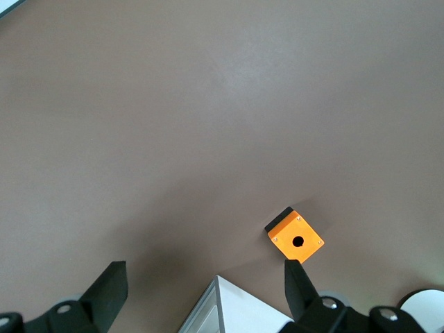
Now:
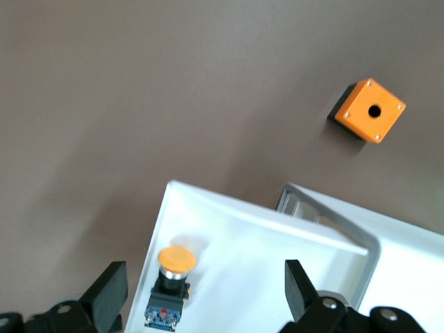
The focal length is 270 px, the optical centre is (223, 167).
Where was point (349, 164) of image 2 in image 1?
[274, 270]
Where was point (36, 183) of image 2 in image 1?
out of view
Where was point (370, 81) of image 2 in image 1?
[300, 216]
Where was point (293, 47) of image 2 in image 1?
[248, 165]
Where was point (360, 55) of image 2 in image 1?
[303, 184]
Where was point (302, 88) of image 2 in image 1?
[248, 200]
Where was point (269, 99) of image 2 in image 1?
[218, 202]
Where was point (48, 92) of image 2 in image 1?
[25, 151]
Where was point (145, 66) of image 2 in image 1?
[117, 150]
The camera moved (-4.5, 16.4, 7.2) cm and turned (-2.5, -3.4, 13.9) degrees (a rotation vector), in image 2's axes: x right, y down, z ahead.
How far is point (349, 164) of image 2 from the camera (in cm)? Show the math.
Same point in image 1: (274, 270)
Lens distortion: small
Corrected for the turn = (274, 270) rotated by (2.5, 3.4, -13.9) degrees = (312, 241)
Shift in y = 241 − 164 = 77 px
Pixels from centre = 241 − 167 = 74 px
Depth = (focal length × move down − pixels from centre × move ahead) / shift = (270 × 16.4 − 74 × 7.2) / 77 = (4428 − 532.8) / 77 = 3895.2 / 77 = 50.6 cm
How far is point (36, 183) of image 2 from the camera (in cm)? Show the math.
Same point in image 1: out of view, so can't triangulate
Depth ≈ 48.0 cm
